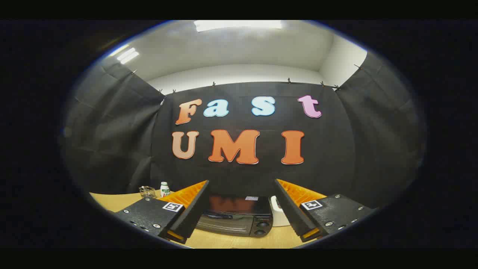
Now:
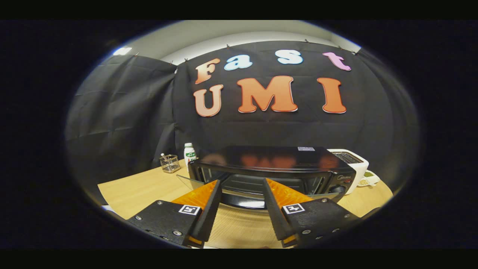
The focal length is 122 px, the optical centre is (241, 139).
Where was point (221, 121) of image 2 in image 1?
[193, 163]
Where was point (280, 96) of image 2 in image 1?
[245, 150]
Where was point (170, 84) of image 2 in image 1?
[153, 117]
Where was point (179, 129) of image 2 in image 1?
[155, 162]
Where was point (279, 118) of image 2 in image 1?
[242, 168]
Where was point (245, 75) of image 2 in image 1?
[220, 124]
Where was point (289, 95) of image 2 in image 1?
[252, 150]
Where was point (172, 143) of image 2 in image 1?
[147, 174]
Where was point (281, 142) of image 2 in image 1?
[243, 188]
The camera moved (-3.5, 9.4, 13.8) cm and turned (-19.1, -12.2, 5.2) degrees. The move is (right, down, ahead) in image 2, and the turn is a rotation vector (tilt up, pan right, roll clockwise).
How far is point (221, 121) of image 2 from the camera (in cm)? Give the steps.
Same point in image 1: (193, 163)
Lens distortion: too large to triangulate
Estimated depth ≈ 93.1 cm
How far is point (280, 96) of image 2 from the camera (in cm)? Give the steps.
Same point in image 1: (245, 150)
Lens distortion: too large to triangulate
Estimated depth ≈ 71.2 cm
